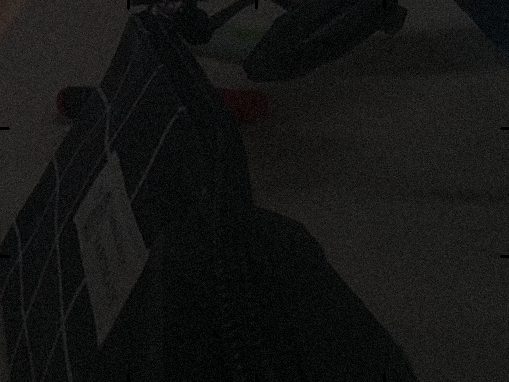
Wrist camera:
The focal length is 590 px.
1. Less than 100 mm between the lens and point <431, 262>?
no
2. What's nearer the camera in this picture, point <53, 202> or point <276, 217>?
point <276, 217>
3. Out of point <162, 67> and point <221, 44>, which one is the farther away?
point <221, 44>
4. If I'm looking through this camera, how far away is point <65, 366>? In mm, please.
151 mm
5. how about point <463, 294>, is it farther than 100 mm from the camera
yes
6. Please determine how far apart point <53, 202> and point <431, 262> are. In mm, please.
139 mm
